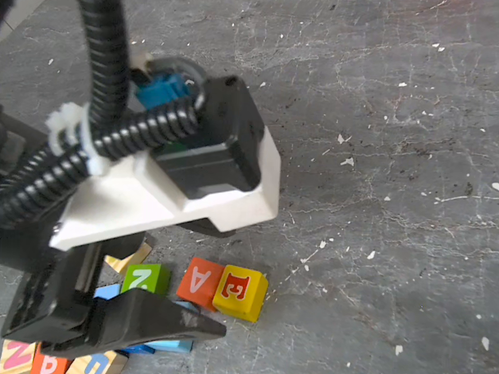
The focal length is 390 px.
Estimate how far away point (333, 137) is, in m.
0.335
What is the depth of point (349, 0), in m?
0.425
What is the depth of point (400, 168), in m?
0.303
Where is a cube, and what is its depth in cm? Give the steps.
Location: (242, 287)
Endpoints: (218, 285), (263, 300)
Apparent size = sqrt((263 - 218)^2 + (300 - 285)^2) = 47 px
Physical size: about 3.3 cm
Depth = focal length * physical size / apparent size = 390 * 3.3 / 47 = 27.4 cm
